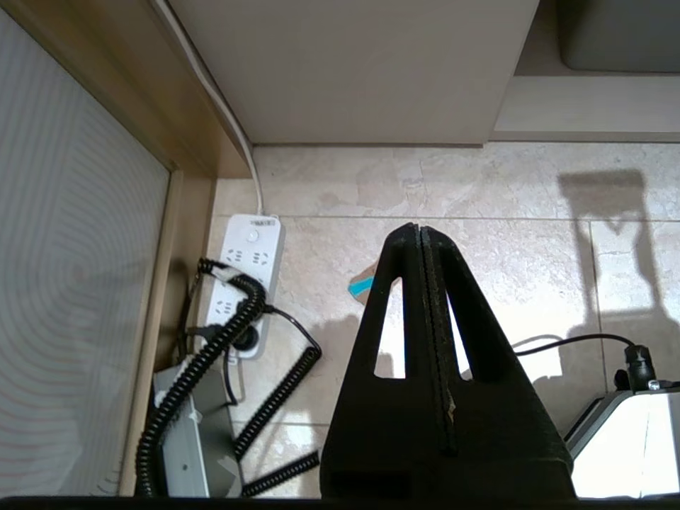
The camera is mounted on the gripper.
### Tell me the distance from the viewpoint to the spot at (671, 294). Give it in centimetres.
68 centimetres

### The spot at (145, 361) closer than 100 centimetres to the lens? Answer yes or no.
Yes

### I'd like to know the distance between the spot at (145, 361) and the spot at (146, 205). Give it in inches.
8 inches

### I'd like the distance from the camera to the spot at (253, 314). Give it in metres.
0.64 metres

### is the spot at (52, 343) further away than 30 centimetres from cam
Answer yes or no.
Yes

